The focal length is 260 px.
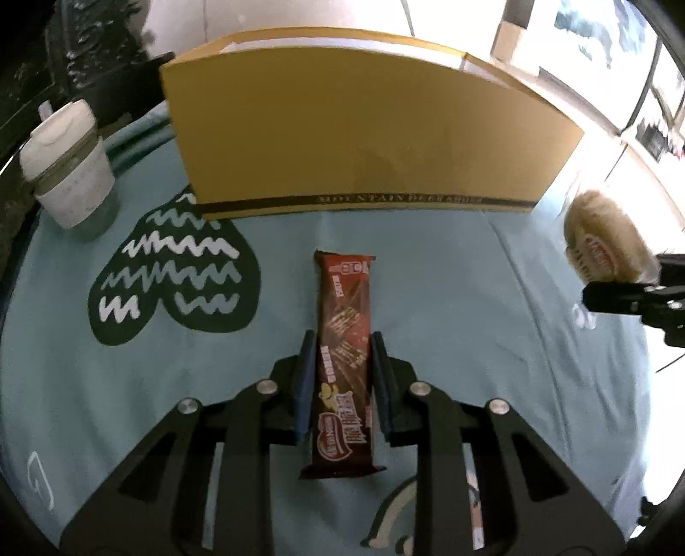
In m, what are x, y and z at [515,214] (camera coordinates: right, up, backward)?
(0.175, 0.060, -0.219)

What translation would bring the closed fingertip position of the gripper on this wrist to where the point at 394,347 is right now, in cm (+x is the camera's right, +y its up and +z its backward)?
(2.9, -0.6, -0.8)

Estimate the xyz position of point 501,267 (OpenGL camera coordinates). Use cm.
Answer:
(12.5, 0.5, -17.8)

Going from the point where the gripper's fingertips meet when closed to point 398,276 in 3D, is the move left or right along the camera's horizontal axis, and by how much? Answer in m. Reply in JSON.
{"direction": "right", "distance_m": 0.036}

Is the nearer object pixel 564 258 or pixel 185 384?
pixel 185 384

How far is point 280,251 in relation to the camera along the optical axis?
166 mm

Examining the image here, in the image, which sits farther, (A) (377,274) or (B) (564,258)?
(B) (564,258)

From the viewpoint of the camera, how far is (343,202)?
18.7 centimetres

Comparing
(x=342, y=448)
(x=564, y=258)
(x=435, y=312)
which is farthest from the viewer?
(x=564, y=258)

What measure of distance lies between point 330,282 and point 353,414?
0.225 feet

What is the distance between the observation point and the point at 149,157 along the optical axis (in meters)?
0.214

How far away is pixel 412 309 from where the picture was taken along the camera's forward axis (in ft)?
0.501

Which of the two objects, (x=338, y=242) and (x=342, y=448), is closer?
(x=342, y=448)

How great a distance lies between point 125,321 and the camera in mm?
124

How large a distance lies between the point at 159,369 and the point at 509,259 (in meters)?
0.258

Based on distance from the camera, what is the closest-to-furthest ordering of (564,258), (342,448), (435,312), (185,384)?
(342,448) → (185,384) → (435,312) → (564,258)

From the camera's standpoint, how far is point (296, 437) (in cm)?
6.5

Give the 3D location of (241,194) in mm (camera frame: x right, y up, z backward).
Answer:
(-69, 54, -165)

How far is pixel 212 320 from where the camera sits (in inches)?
5.33

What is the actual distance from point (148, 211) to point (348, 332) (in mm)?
193

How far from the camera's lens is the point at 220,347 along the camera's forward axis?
127 millimetres

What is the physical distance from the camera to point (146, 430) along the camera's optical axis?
0.093 metres

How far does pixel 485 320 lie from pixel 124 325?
0.769ft

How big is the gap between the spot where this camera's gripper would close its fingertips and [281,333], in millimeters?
33

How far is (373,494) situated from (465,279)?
0.478ft

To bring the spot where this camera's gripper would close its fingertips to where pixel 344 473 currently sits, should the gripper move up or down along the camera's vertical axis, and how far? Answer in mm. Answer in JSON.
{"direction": "down", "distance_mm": 48}

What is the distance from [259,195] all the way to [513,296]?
0.197 meters
